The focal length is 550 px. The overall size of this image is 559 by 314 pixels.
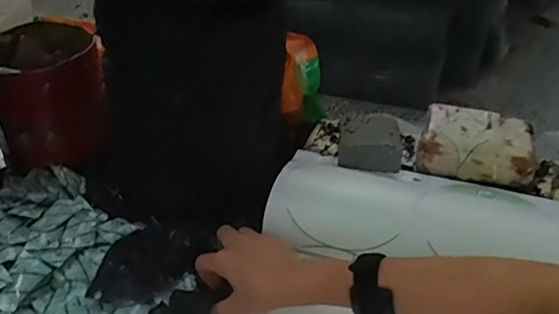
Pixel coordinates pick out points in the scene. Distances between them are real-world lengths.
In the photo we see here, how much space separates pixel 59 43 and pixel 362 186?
0.480 metres

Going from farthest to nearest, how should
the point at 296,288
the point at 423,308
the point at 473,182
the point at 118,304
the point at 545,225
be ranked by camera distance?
the point at 473,182 > the point at 545,225 > the point at 118,304 > the point at 296,288 > the point at 423,308

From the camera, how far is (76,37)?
0.788m

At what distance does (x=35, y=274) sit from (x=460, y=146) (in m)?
0.541

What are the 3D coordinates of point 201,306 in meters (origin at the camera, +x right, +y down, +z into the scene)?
(-0.086, 0.163, 0.598)

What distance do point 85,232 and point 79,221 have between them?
0.020 meters

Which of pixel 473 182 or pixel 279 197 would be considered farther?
pixel 473 182

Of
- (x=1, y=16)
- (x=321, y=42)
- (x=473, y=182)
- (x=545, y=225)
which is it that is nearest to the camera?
(x=545, y=225)

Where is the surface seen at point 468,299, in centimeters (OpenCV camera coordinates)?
(13.9, 10.4, 40.3)

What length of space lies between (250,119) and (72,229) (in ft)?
0.781

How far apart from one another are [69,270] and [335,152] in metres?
0.398

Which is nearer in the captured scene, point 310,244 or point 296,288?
point 296,288

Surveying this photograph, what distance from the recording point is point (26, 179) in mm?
692

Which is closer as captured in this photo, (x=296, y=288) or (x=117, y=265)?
(x=296, y=288)

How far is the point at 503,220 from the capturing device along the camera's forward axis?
26.36 inches

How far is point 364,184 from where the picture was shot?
705 millimetres

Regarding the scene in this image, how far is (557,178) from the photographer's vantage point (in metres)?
0.765

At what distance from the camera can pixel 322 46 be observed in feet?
8.453

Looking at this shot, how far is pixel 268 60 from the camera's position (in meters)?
0.595

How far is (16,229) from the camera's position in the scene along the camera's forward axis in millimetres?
615

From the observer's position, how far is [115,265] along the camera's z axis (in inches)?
23.32

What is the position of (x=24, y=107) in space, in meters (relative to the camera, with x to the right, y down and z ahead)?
(-0.325, -0.062, 0.698)

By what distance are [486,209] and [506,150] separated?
0.104m
